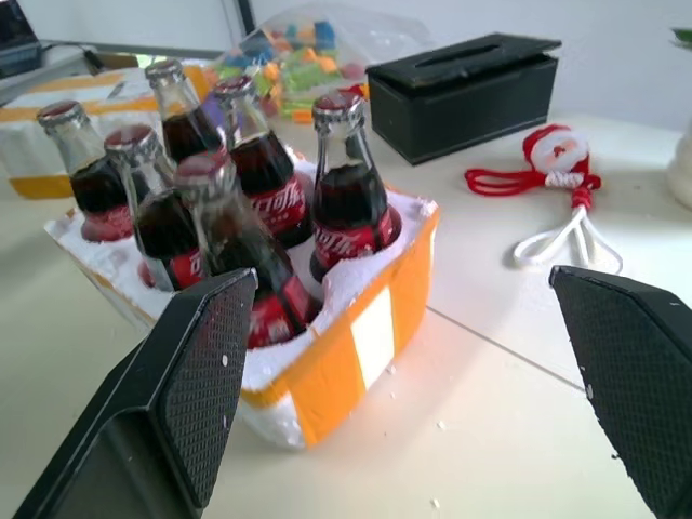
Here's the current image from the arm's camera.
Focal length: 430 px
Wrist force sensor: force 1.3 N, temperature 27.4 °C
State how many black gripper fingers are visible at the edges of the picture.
There are two black gripper fingers.
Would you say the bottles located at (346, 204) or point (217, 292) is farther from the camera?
The bottles located at (346, 204) is the more distant one.
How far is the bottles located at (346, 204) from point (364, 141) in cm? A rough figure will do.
Around 4 cm.
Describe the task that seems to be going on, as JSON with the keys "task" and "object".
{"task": "picking up or placing a bottle in a foam holder", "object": "cola bottle"}
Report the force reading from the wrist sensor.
1.3 N
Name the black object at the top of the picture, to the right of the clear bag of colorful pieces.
It is a black box with a slot in its lid, like a tissue box.
